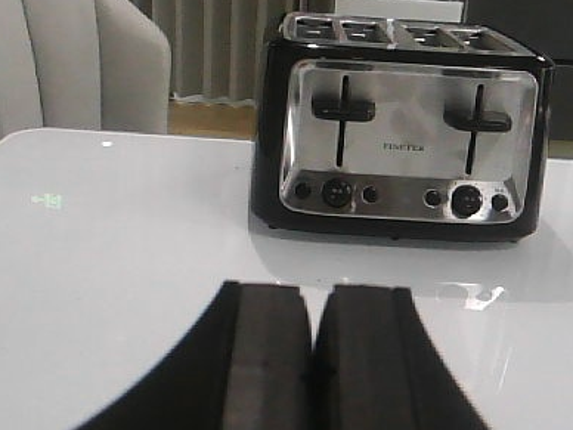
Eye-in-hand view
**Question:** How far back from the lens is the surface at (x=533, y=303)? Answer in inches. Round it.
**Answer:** ~22 inches

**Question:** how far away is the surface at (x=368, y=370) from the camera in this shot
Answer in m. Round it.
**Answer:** ~0.09 meters

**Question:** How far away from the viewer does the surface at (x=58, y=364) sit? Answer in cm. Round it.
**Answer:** ~46 centimeters

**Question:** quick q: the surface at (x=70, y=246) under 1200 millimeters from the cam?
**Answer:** yes

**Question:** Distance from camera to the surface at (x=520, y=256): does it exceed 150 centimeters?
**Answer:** no

